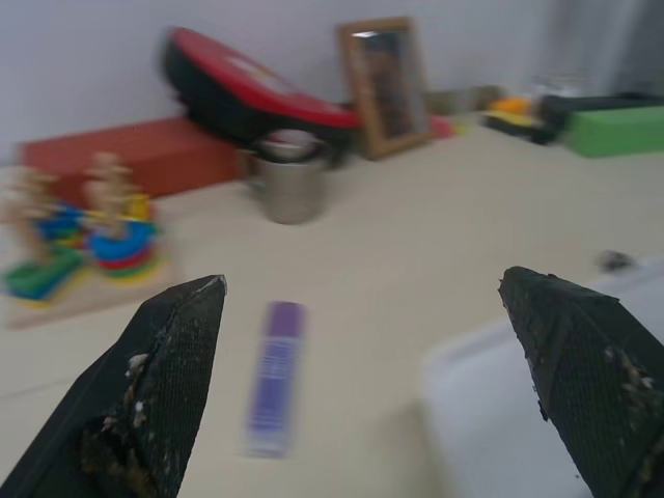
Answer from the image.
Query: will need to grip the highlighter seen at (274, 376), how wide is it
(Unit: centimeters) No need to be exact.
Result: 3 centimeters
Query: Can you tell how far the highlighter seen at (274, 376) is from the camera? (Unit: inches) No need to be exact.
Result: 11 inches
